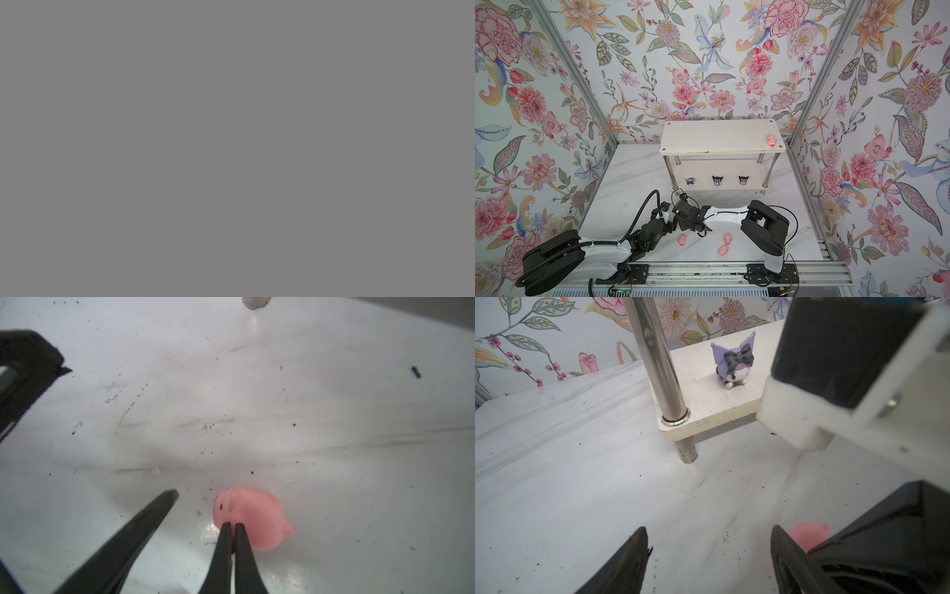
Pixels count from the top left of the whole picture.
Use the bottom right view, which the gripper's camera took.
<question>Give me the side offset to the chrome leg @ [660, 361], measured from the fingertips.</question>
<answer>Left 1.5 inches</answer>
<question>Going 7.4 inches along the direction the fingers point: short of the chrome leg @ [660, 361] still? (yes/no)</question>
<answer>No</answer>
